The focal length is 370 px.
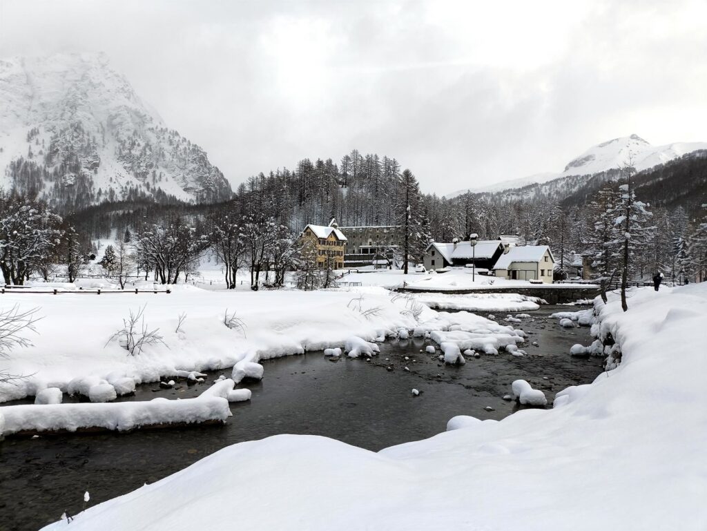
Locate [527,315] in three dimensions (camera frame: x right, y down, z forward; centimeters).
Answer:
(1729, 493, 3681)

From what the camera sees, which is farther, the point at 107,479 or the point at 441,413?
the point at 441,413

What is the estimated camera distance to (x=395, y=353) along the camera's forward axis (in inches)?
800

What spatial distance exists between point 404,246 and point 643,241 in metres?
39.3

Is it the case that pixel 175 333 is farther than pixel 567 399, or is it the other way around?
pixel 175 333

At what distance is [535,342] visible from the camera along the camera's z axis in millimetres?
23031

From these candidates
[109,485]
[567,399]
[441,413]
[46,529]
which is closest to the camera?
[46,529]

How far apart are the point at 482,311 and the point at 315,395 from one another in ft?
96.6

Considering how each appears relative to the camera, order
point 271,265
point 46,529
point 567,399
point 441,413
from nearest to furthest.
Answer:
point 46,529
point 567,399
point 441,413
point 271,265

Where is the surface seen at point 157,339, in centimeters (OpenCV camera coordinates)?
(-870, 327, 1644)

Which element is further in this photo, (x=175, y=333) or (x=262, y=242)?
(x=262, y=242)

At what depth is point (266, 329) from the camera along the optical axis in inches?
811

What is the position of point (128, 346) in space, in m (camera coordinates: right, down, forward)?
(-9.42, 3.40, 15.51)

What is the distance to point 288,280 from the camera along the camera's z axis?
67.4 meters

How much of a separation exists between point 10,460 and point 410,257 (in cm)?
6457

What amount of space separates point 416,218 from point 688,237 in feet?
155

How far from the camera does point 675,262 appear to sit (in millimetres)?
68250

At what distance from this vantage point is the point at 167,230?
63.5 m

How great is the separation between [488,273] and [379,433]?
213ft

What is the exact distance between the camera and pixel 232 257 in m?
57.1

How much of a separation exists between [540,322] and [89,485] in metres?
32.8

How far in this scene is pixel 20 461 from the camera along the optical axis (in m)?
8.80

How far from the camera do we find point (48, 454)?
9148mm
